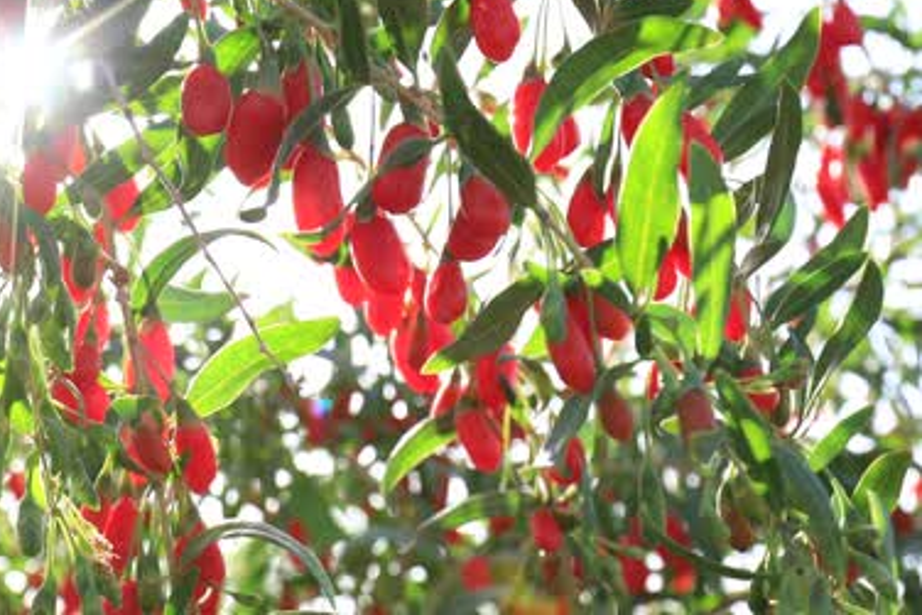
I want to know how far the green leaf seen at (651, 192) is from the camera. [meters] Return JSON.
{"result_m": 0.501}
